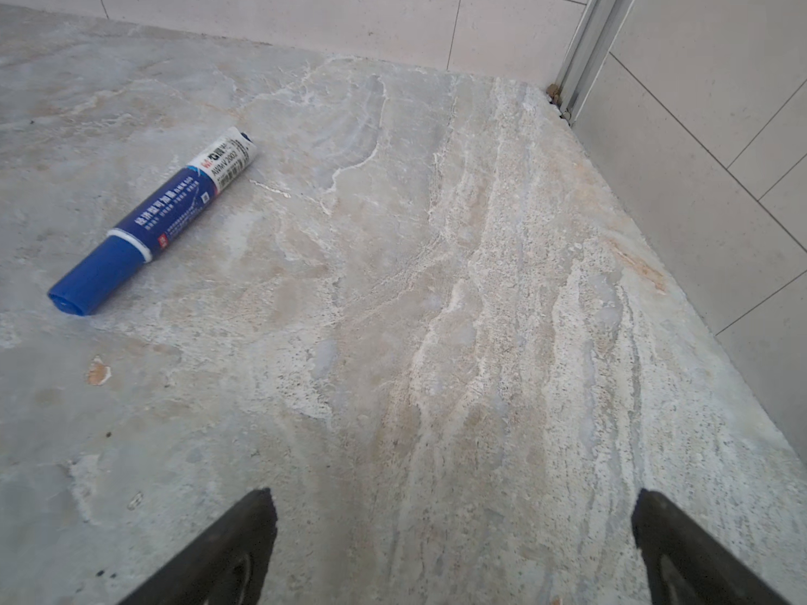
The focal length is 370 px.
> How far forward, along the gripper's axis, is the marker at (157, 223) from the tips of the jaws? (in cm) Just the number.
11.4
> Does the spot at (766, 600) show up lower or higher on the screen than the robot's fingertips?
lower
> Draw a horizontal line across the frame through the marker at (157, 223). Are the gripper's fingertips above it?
no
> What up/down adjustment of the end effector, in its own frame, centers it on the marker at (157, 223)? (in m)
up: 0.041
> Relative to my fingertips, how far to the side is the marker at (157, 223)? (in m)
left: 0.138
